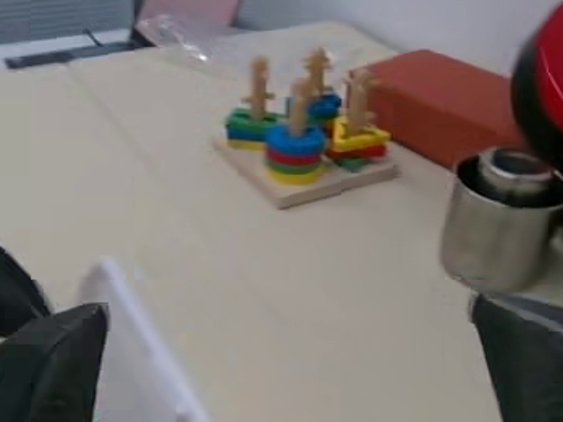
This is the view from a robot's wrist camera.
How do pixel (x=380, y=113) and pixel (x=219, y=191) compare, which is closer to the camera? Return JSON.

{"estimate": "pixel (x=219, y=191)"}

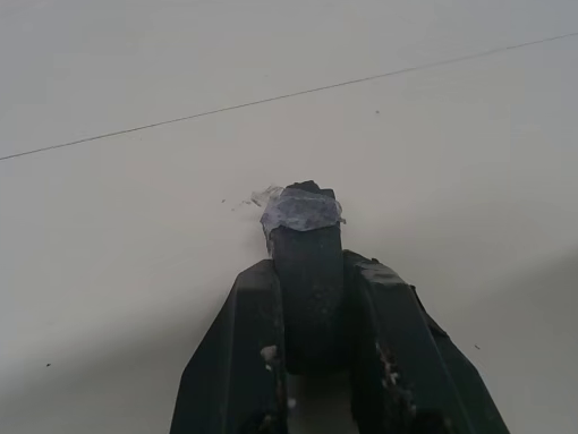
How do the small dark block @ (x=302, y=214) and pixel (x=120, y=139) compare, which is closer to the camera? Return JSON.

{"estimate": "small dark block @ (x=302, y=214)"}

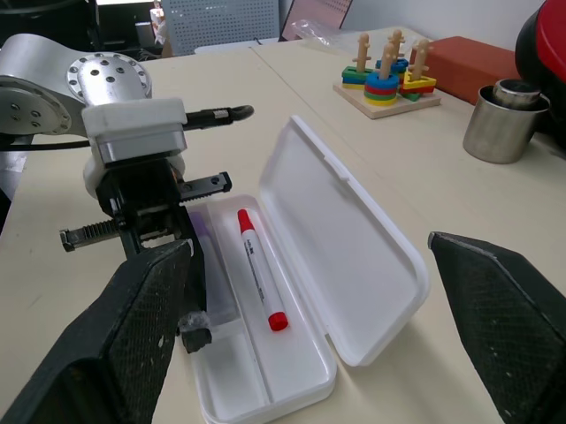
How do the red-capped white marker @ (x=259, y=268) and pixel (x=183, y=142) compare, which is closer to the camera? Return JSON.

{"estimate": "pixel (x=183, y=142)"}

